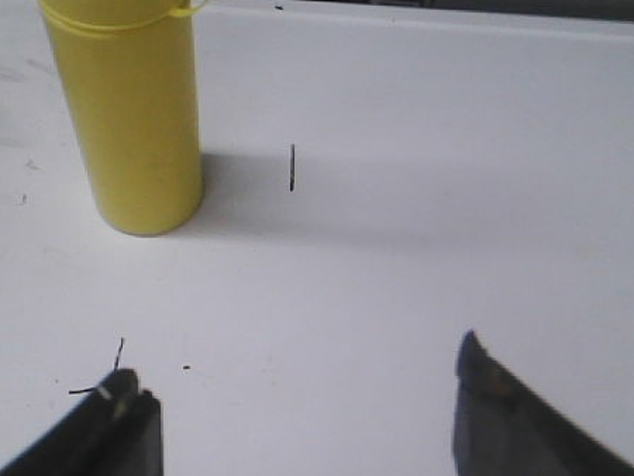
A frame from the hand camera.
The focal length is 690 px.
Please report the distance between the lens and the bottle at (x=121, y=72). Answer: 11.3 in.
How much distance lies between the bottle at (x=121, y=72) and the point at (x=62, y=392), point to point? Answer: 6.1 in.
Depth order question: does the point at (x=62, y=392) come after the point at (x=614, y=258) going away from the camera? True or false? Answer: False.
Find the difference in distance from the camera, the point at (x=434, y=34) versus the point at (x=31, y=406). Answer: 7.4 in.
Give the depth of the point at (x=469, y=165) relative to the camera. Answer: 17.5 in.
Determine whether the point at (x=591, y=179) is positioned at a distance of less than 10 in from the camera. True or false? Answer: False.
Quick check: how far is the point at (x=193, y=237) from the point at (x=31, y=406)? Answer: 4.8 in.
